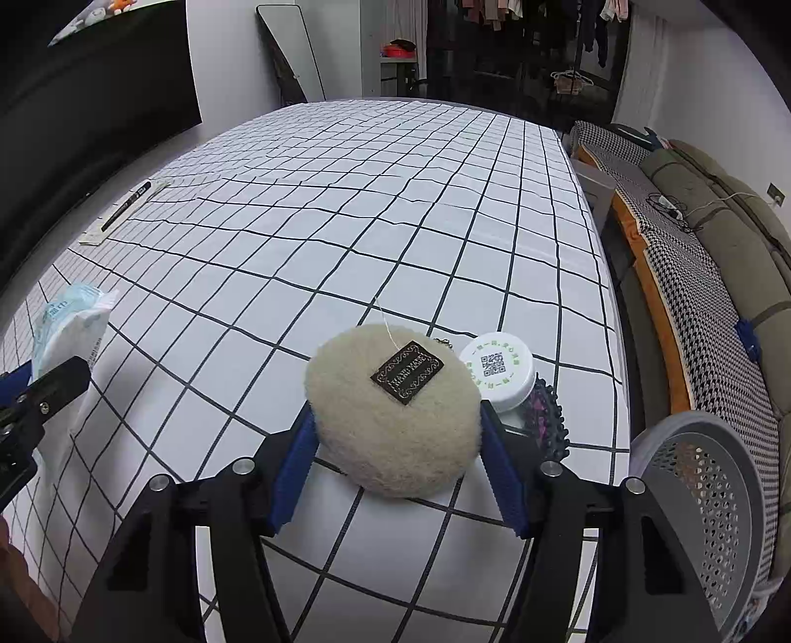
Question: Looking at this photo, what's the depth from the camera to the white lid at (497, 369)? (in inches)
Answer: 5 inches

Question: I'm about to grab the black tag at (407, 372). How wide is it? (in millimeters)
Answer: 16 millimeters

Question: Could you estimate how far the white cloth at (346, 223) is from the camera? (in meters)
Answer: 0.24 meters

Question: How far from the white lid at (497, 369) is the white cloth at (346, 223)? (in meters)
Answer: 0.18 meters

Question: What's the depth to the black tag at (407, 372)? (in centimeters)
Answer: 11 centimeters

